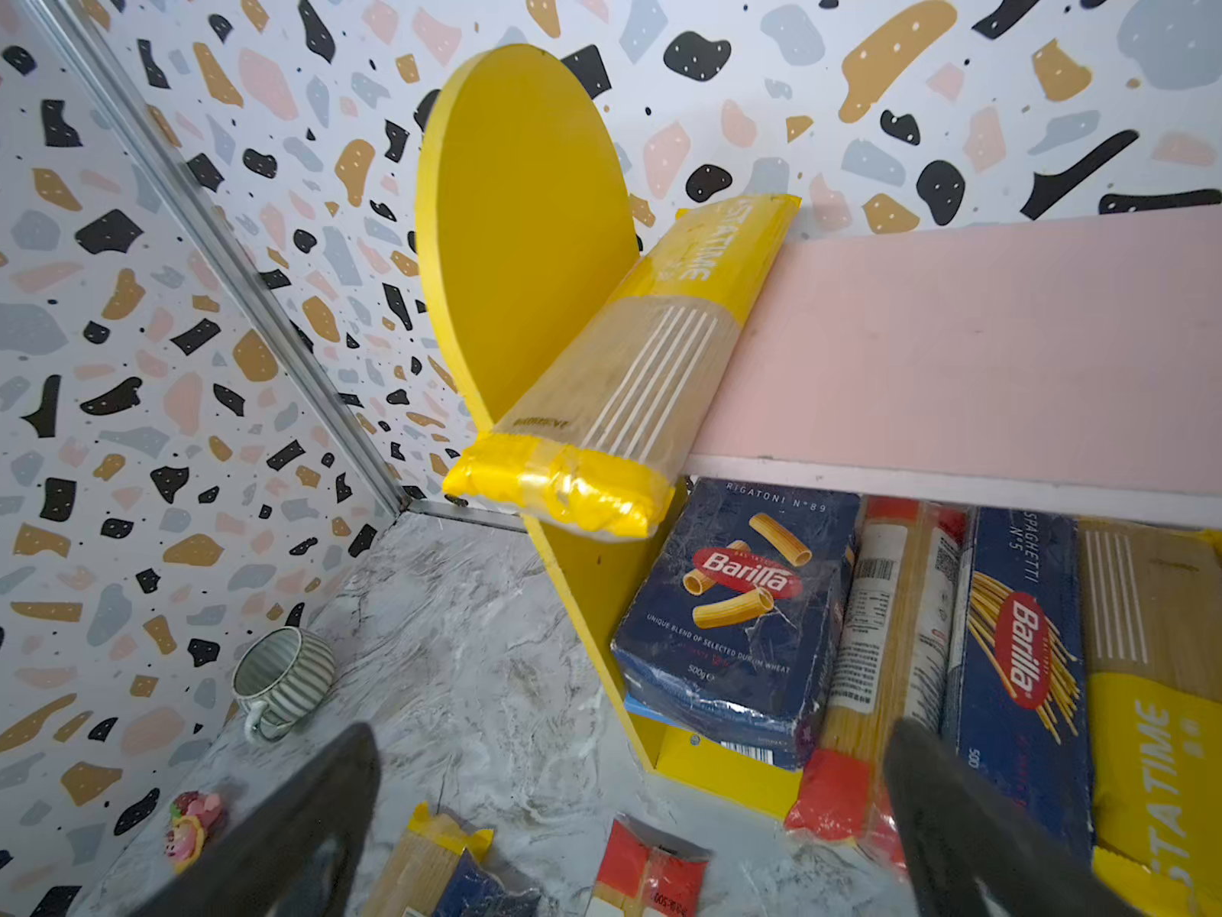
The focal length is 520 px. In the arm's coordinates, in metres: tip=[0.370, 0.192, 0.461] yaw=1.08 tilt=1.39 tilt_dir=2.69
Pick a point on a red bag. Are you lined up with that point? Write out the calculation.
Red bag: pixel (887, 635)
Where the gripper would land if it went straight down: (666, 837)
Offset right in the image ~ 0.134 m
Offset up in the image ~ 0.172 m
Image right, in the arm's axes = (cos(yaw), sin(yaw)) = (cos(1.08), sin(1.08)) = (0.471, 0.882)
Image up, in the arm's axes = (-sin(yaw), cos(yaw)) = (-0.882, 0.471)
Move = offset right * image right + offset up * image up = 0.134 * (0.471, 0.882) + 0.172 * (-0.882, 0.471) = (-0.089, 0.199) m
New position = tip + move = (0.370, 0.192) + (-0.089, 0.199) = (0.281, 0.391) m
Length of the move = sqrt((-0.089)**2 + 0.199**2) = 0.218 m
Lined up (within 0.02 m)? 0.218 >= 0.02, so no
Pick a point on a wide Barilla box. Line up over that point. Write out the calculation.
Wide Barilla box: pixel (745, 604)
Where the gripper would land if it went straight down: (666, 837)
Offset right in the image ~ 0.039 m
Offset up in the image ~ 0.195 m
Image right, in the arm's axes = (cos(yaw), sin(yaw)) = (cos(1.08), sin(1.08)) = (0.471, 0.882)
Image up, in the arm's axes = (-sin(yaw), cos(yaw)) = (-0.882, 0.471)
Move = offset right * image right + offset up * image up = 0.039 * (0.471, 0.882) + 0.195 * (-0.882, 0.471) = (-0.154, 0.126) m
New position = tip + move = (0.370, 0.192) + (-0.154, 0.126) = (0.216, 0.318) m
Length of the move = sqrt((-0.154)**2 + 0.126**2) = 0.199 m
Lined up to begin with (within 0.02 m)? 0.199 >= 0.02, so no
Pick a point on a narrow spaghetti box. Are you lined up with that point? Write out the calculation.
Narrow spaghetti box: pixel (1023, 659)
Where the gripper would land if it went straight down: (666, 837)
Offset right in the image ~ 0.206 m
Offset up in the image ~ 0.142 m
Image right, in the arm's axes = (cos(yaw), sin(yaw)) = (cos(1.08), sin(1.08)) = (0.471, 0.882)
Image up, in the arm's axes = (-sin(yaw), cos(yaw)) = (-0.882, 0.471)
Move = offset right * image right + offset up * image up = 0.206 * (0.471, 0.882) + 0.142 * (-0.882, 0.471) = (-0.028, 0.249) m
New position = tip + move = (0.370, 0.192) + (-0.028, 0.249) = (0.342, 0.441) m
Length of the move = sqrt((-0.028)**2 + 0.249**2) = 0.251 m
Lined up (within 0.02 m)? 0.251 >= 0.02, so no
